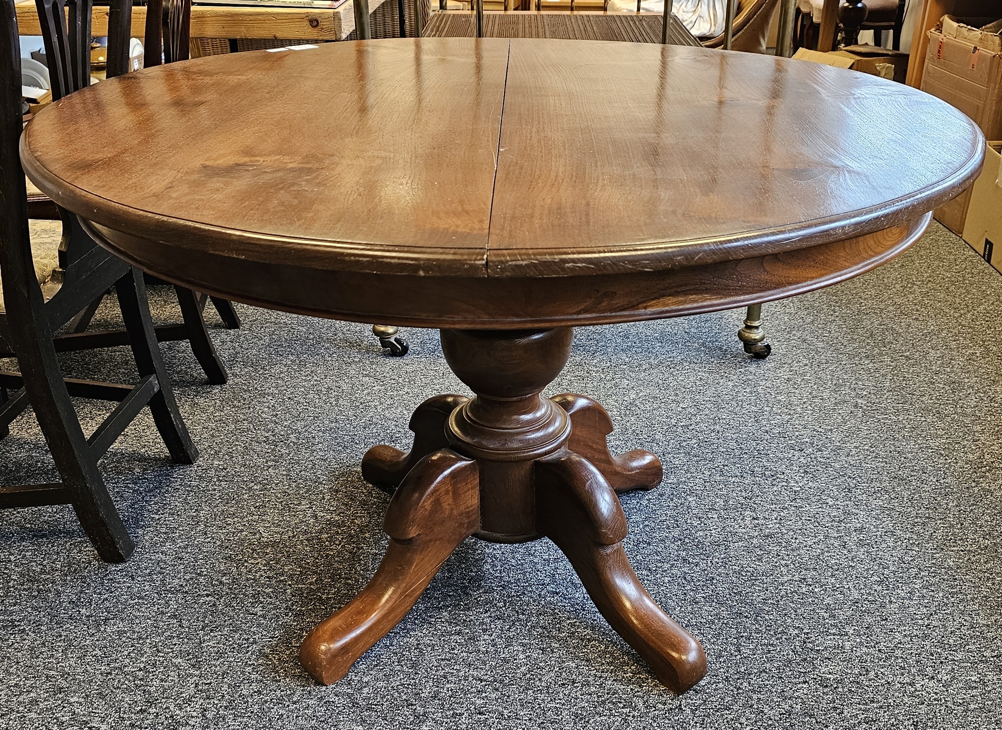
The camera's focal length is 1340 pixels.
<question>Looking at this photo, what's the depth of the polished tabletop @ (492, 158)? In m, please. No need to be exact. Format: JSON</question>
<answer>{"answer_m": 1.7}</answer>
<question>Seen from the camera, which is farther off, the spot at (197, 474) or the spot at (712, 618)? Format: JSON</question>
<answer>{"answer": "spot at (197, 474)"}</answer>
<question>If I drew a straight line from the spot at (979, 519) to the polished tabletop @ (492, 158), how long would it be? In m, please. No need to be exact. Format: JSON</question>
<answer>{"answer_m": 1.2}</answer>
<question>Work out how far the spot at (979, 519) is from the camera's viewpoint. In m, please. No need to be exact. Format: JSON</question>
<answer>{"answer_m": 2.3}</answer>
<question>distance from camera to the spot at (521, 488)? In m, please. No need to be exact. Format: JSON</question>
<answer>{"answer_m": 2.1}</answer>
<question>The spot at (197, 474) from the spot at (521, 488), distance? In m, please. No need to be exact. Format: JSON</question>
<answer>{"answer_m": 0.7}</answer>
